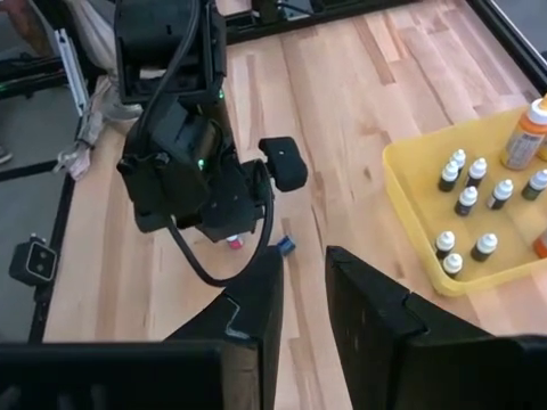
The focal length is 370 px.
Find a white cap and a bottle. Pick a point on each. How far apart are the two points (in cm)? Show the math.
White cap: at (445, 239), depth ≈ 40.2 cm
Bottle: at (536, 123), depth ≈ 41.2 cm
Gap in the image plane ≈ 16.8 cm
Depth gap = 41.2 − 40.2 = 1.0 cm
Total distance = √(gap in the image plane² + depth gap²) = √(16.8² + 1.0²) = 16.8 cm
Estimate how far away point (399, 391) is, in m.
0.064
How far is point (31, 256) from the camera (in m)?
0.471
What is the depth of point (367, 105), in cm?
58.1
